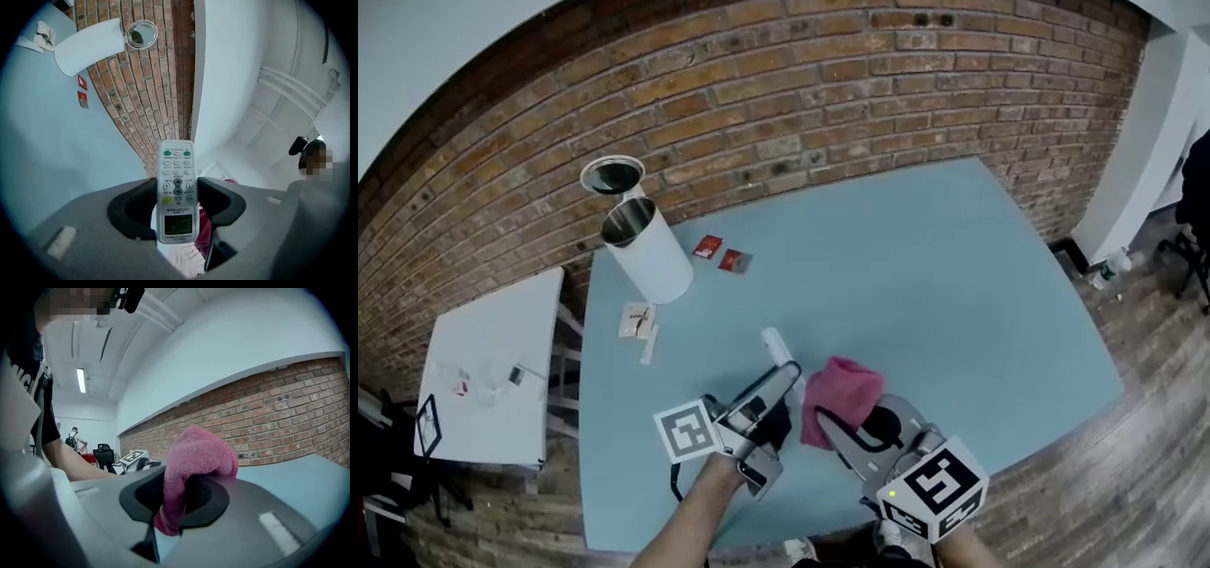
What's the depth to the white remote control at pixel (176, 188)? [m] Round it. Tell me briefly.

About 0.08 meters from the camera.

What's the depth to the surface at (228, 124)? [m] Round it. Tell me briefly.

About 1.33 meters from the camera.

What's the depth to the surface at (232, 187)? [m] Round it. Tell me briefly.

About 0.05 meters from the camera.

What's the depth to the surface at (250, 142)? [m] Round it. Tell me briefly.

About 1.91 meters from the camera.

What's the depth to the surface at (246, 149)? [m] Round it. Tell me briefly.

About 1.96 meters from the camera.

